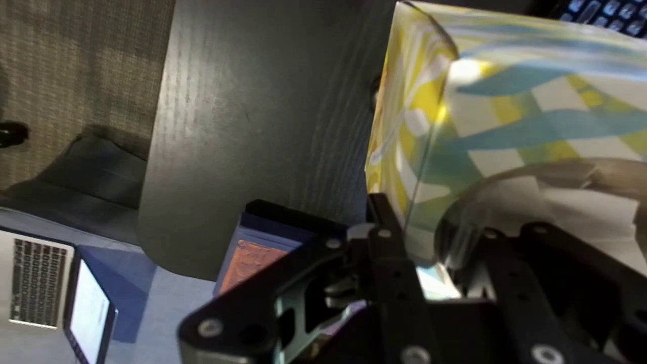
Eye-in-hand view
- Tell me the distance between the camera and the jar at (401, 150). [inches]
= not in view
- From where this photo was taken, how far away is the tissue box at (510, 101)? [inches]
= 4.4
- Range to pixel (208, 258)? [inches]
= 22.4
